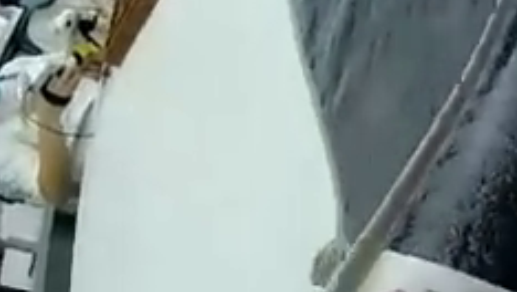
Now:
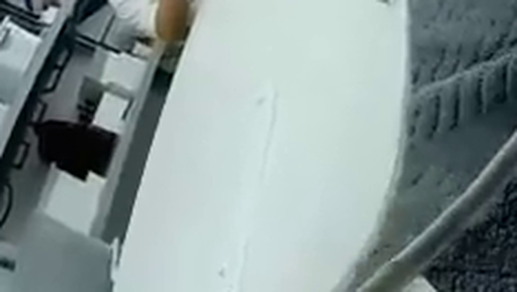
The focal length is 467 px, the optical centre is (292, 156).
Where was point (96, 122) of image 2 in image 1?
[3, 282]
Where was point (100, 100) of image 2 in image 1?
[3, 256]
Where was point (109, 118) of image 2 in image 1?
[15, 275]
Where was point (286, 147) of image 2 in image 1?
out of view
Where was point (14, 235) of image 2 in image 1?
out of view
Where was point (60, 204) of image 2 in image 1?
out of view
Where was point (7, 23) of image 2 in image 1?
out of view
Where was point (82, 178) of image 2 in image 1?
out of view
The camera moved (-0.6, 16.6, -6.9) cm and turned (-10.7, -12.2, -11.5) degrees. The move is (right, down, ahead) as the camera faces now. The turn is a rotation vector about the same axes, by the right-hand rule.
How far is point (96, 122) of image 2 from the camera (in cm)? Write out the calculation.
In image 1: (3, 282)
Lens distortion: too large to triangulate
Depth by eye: about 243.5 cm
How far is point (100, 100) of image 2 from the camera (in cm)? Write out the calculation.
In image 1: (3, 256)
Lens distortion: too large to triangulate
Depth by eye: about 251.6 cm
